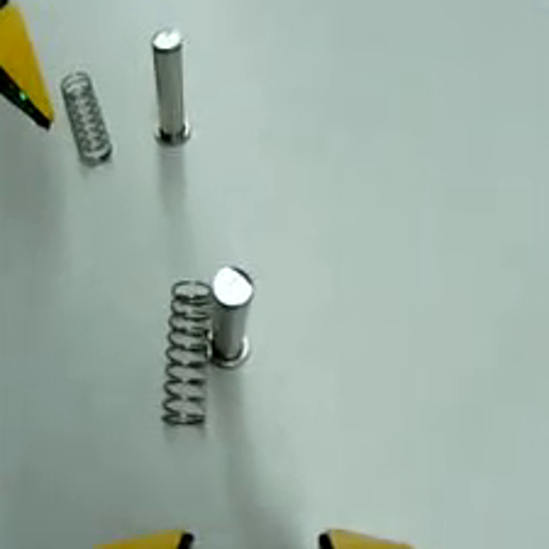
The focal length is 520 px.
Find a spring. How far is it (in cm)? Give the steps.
Position in the image: (191, 298)
Edge pixels: (182, 424), (193, 280)
Size in pixels = sqrt((193 - 182)**2 + (424 - 280)**2) = 144 px
True size ~ 5.6 cm
Depth = focal length * true size / size in pixels = 520 * 5.6 / 144 = 20.2 cm
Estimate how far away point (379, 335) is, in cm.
20.1
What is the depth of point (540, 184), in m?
0.243
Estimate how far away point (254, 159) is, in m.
0.229
